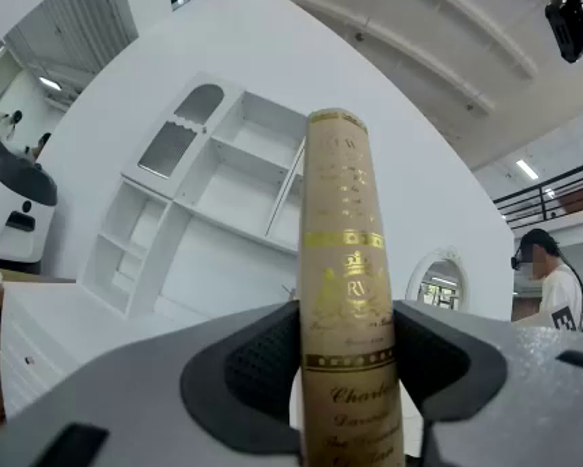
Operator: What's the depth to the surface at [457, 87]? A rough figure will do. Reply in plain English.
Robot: The distance between the lens and the surface at [457, 87] is 106 in.
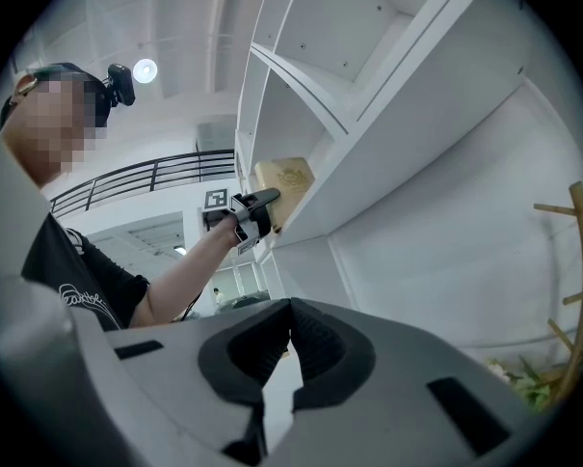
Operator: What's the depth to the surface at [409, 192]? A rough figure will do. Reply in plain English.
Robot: The distance between the lens and the surface at [409, 192] is 11 in.
